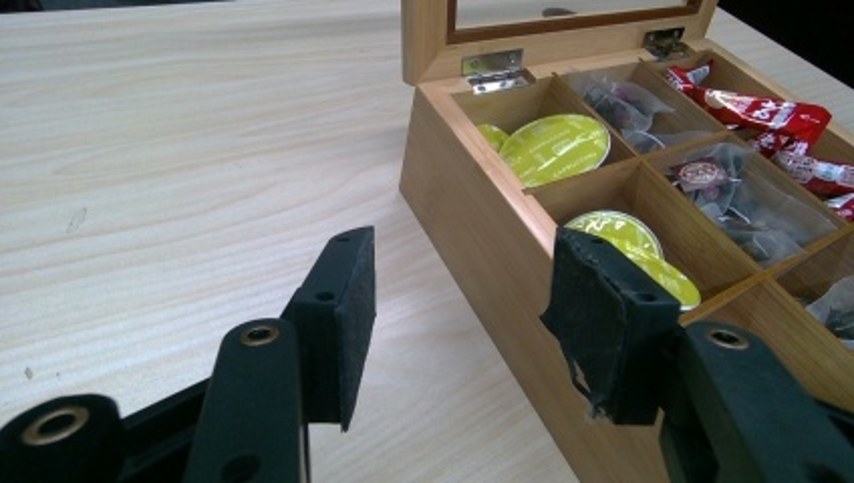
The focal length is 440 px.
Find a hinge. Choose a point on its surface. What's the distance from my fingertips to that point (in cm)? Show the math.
Where the fingertips would meet: at (464, 270), depth ≈ 11.4 cm
Hinge: at (494, 71), depth ≈ 22.9 cm
Forward = object depth − fingertip depth = 22.9 − 11.4 = 11.5 cm
Right of the fingertips ≈ 2.6 cm
Down from the fingertips ≈ -9.7 cm
Total distance = √(forward² + right² + down²) = √(11.5² + 2.6² + (-9.7)²) = 15.3 cm
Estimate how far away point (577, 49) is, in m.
0.249
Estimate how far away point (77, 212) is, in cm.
22.4
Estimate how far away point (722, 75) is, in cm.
28.7
